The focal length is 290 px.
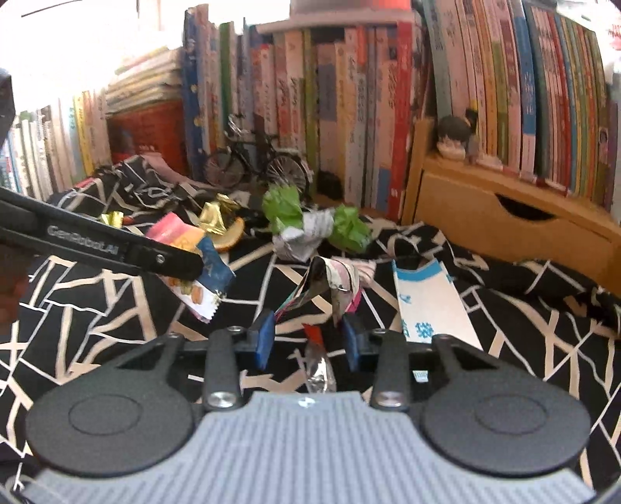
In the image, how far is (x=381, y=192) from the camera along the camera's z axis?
0.337 m

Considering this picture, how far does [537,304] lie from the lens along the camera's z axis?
201mm

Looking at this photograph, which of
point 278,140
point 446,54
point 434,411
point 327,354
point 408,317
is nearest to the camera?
point 434,411

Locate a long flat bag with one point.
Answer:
(427, 302)

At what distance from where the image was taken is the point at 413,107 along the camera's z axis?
24.7cm

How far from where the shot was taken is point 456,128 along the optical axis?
0.243 meters

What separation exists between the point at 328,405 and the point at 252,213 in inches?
11.58

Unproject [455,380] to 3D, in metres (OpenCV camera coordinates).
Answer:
(0.037, 0.033, 0.060)

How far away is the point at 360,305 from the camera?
22.7 cm

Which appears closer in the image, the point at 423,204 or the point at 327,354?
the point at 327,354

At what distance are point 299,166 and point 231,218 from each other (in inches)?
4.38

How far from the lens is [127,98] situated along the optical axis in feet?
1.362

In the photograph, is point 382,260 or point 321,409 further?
point 382,260

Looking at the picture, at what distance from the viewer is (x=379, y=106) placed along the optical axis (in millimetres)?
286

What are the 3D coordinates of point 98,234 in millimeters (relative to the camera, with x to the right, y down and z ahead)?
(-86, -6, 97)

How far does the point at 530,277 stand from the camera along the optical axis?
0.216 m

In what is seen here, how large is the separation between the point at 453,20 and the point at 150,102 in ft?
1.472

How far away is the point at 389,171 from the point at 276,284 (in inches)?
7.13
